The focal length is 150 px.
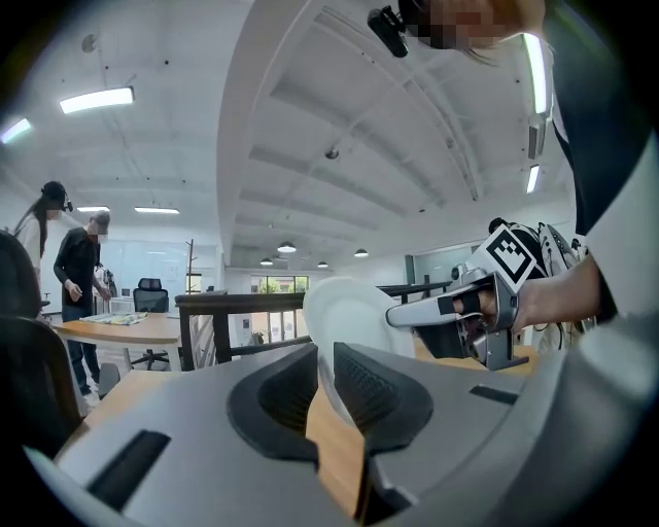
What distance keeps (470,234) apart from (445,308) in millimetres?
6607

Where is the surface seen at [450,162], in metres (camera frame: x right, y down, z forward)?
(2.864, -2.452, 2.692)

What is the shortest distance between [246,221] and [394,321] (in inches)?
227.14

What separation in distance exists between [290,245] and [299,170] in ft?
6.652

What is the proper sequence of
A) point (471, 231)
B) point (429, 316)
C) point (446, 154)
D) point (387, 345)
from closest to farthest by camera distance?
point (429, 316)
point (387, 345)
point (446, 154)
point (471, 231)

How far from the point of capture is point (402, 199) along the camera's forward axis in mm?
4580

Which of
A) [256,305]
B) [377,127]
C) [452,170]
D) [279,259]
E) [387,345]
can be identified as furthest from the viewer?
[279,259]

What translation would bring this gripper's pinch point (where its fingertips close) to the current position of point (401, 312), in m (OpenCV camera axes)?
(0.073, -0.001, 0.052)

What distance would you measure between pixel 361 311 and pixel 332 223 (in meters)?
5.721

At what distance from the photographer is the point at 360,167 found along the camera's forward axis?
328.2 cm

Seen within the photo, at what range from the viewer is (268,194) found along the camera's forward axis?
3.964 meters

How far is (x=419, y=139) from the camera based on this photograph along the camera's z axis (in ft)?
7.503

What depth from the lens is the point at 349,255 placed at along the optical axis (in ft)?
23.047

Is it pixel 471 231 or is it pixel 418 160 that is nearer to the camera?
pixel 418 160

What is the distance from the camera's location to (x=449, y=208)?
4.659 m

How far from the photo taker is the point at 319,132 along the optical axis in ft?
7.646

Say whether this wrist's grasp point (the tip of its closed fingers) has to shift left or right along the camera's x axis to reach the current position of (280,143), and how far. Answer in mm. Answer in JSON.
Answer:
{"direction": "left", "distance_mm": 959}

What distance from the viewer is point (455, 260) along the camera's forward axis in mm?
5149

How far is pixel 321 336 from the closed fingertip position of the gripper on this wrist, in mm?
38

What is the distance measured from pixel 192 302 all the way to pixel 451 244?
22.021 feet

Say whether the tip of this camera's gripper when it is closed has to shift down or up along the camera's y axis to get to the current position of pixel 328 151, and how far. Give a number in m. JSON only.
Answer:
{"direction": "up", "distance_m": 1.703}

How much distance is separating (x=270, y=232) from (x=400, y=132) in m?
5.158

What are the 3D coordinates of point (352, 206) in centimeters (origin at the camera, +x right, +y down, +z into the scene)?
(78.3, -196.4, 488.7)

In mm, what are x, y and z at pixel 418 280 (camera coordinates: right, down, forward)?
(3832, 626, 6085)

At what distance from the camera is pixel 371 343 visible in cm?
16.3

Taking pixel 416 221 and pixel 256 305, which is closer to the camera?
pixel 256 305
